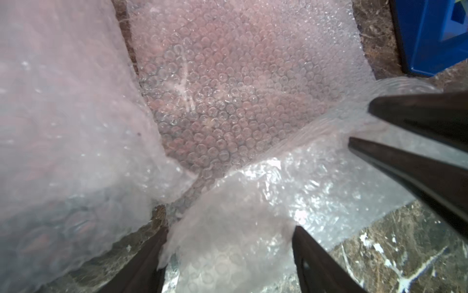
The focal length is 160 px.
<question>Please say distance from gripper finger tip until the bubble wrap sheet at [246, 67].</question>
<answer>15.8 centimetres</answer>
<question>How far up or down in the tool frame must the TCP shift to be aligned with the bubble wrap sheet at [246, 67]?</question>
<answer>up 7.5 centimetres</answer>
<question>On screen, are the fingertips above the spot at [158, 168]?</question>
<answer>no</answer>
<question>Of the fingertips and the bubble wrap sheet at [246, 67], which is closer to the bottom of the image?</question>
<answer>the fingertips</answer>
